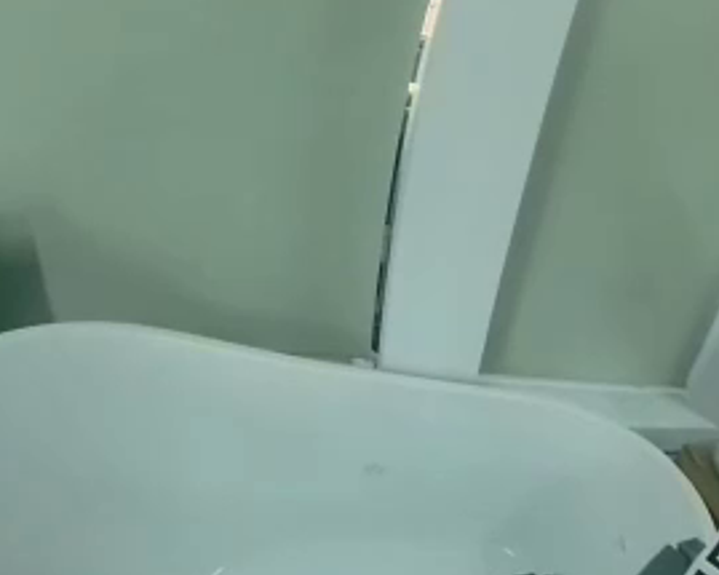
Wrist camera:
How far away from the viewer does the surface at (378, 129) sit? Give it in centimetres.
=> That's 86.6cm.
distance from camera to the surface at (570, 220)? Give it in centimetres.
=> 89.4cm from the camera.
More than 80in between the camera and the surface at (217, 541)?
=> No
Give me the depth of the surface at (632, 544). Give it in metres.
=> It's roughly 0.585m from the lens.
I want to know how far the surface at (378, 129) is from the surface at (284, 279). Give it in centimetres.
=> Looks like 37.8cm.
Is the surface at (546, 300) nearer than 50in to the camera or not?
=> Yes
